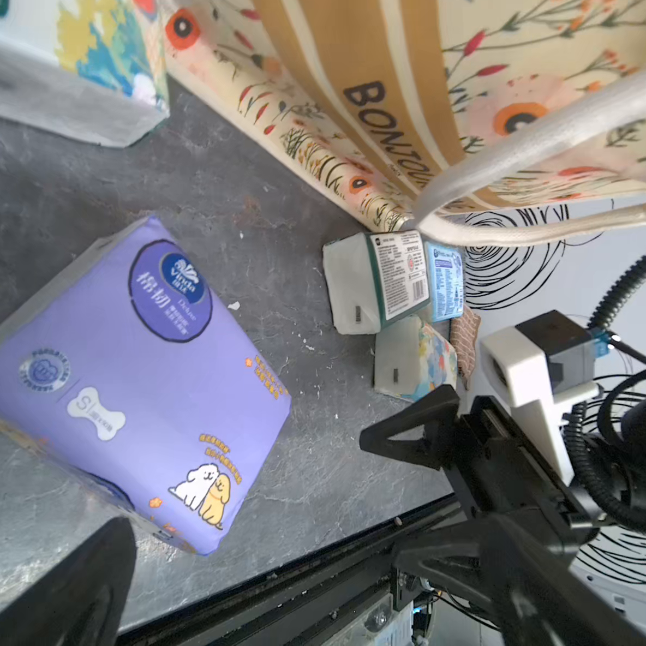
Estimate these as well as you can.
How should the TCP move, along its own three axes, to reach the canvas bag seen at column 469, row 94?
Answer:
3.5 in right / 4.1 in up / 6.9 in forward.
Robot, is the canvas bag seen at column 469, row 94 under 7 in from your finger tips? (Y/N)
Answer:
N.
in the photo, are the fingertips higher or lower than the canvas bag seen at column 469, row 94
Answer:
Lower.
